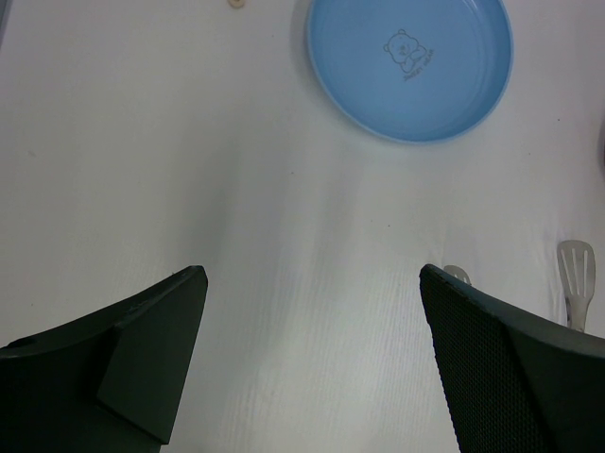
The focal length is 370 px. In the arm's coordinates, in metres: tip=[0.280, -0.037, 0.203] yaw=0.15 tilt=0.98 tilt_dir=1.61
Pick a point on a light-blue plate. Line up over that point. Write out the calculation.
Light-blue plate: at (417, 70)
Going straight down, the gripper lands at: (281, 268)
Gap right in the picture ≈ 0.131 m
Gap up in the picture ≈ 0.192 m
Picture right, in the arm's axes = (cos(yaw), sin(yaw)) = (cos(0.15), sin(0.15)) = (0.989, 0.149)
Picture up, in the arm's axes = (-sin(yaw), cos(yaw)) = (-0.149, 0.989)
Move = gap right × picture right + gap up × picture up = 0.131 × (0.989, 0.149) + 0.192 × (-0.149, 0.989) = (0.101, 0.209) m
Target = tip + move = (0.280, -0.037) + (0.101, 0.209) = (0.381, 0.172) m
Length of the move = √(0.101² + 0.209²) = 0.232 m
Lined up already (within 0.02 m)? 0.232 ≥ 0.02, so no
